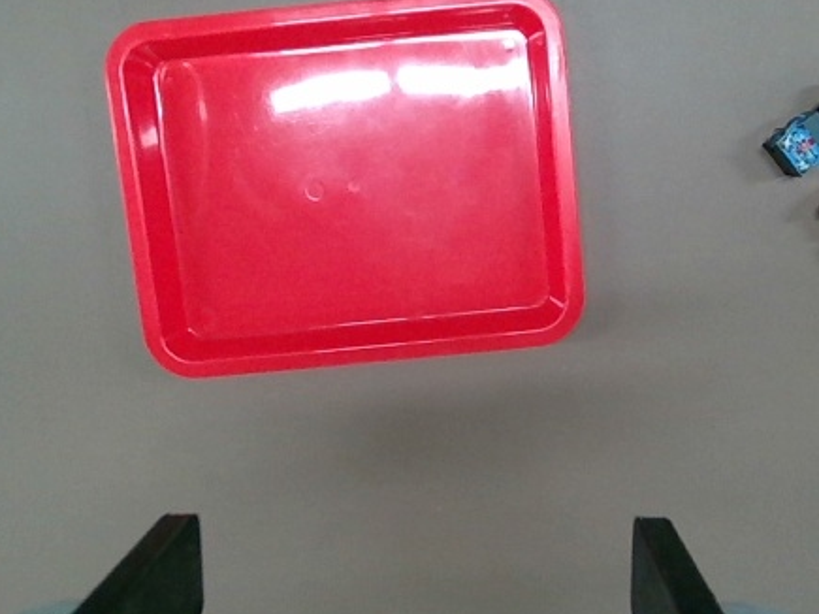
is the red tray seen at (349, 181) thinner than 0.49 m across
Yes.

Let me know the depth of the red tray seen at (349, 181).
560 mm from the camera.

